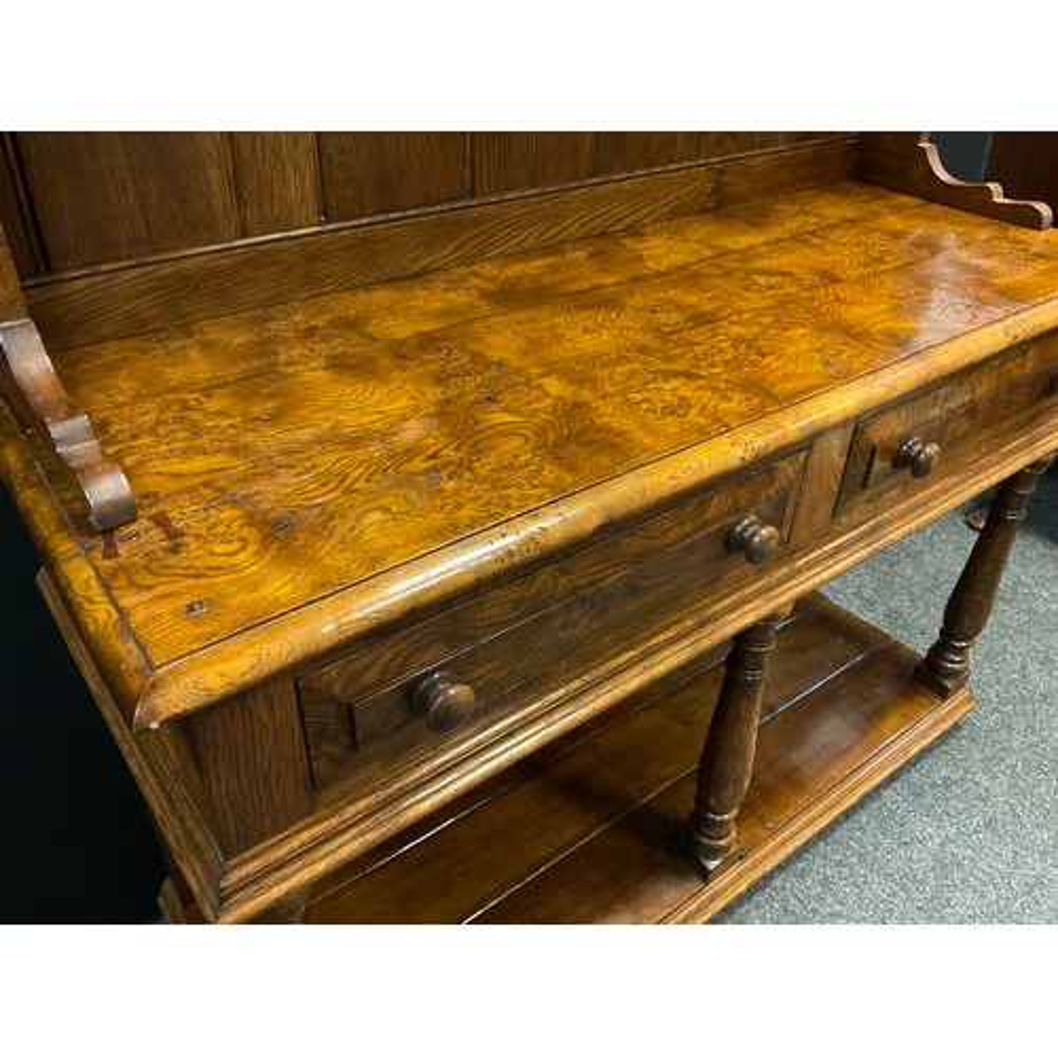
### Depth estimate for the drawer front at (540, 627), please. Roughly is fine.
Maybe 1.3m.

